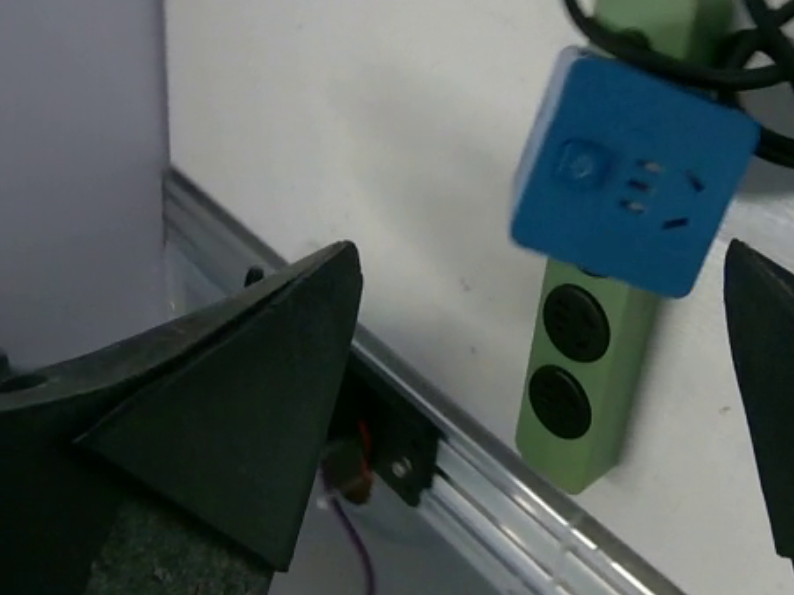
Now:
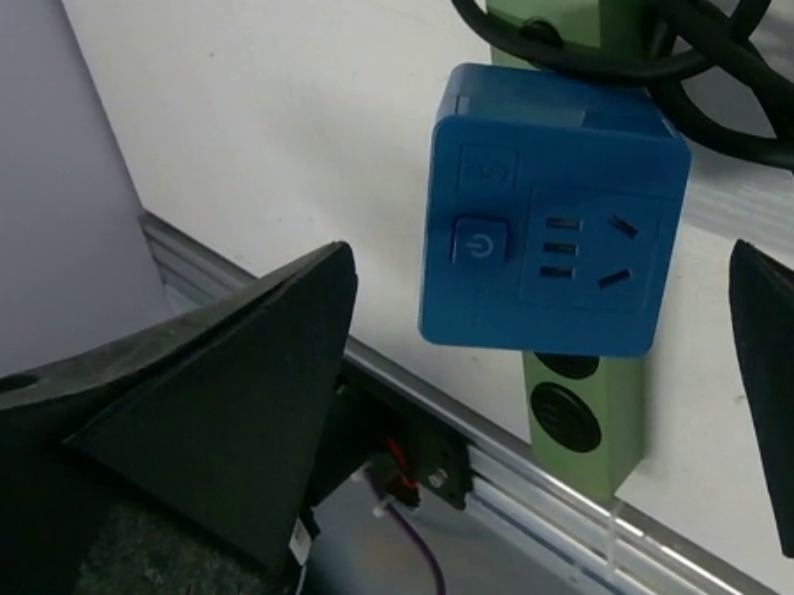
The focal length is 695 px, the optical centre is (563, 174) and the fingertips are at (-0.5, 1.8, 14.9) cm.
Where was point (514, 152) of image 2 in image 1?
[631, 95]
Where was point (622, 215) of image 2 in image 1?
[694, 171]
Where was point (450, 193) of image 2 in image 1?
[570, 118]
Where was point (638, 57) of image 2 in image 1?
[715, 69]
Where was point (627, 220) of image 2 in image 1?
[697, 177]
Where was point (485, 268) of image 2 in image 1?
[577, 188]
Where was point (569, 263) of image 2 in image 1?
[643, 201]
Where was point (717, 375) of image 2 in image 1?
[705, 386]
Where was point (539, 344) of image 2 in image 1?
[598, 267]
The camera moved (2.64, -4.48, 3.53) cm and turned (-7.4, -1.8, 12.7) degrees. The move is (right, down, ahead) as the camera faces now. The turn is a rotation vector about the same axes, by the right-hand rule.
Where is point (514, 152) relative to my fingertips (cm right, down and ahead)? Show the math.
Same point in image 1: (631, 95)
Lens distortion: small
Without the rotation = (631, 95) rotated by (7.4, 1.8, -12.7) degrees = (625, -13)
Shift in y = -13 - 152 = -165 px
Pixels from centre = -13 - 174 = -187 px
Depth = (focal length * move down - pixels from centre * move ahead) / shift = (695 * (-4.48) - (-187) * 3.53) / (-165) = (-3113.6 - (-660.11)) / (-165) = -2453.49 / (-165) = 14.9 cm
Right of the camera = (x - centre x) * depth / focal length = (514 - 563) * 14.9 / 695 = -1.1 cm
Down from the camera = (y - centre y) * depth / focal length = (152 - 174) * 14.9 / 695 = -0.5 cm
Offset = (right, down, depth) - fingertips = (-1.1, -0.5, 14.9) - (-0.5, 1.8, 14.9) = (-0.6, -2.3, 0.0) cm
Between the fingers? no
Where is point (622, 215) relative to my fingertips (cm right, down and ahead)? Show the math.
Same point in image 1: (694, 171)
Lens distortion: small
Without the rotation = (694, 171) rotated by (7.4, 1.8, -12.7) degrees = (704, 49)
Shift in y = 49 - 215 = -166 px
Pixels from centre = 49 - 174 = -125 px
Depth = (focal length * move down - pixels from centre * move ahead) / shift = (695 * (-4.48) - (-125) * 3.53) / (-166) = (-3113.6 - (-441.25)) / (-166) = -2672.35 / (-166) = 16.1 cm
Right of the camera = (x - centre x) * depth / focal length = (622 - 563) * 16.1 / 695 = 1.4 cm
Down from the camera = (y - centre y) * depth / focal length = (215 - 174) * 16.1 / 695 = 0.9 cm
Offset = (right, down, depth) - fingertips = (1.4, 0.9, 16.1) - (-0.5, 1.8, 14.9) = (1.9, -0.9, 1.2) cm
Between the fingers? maybe
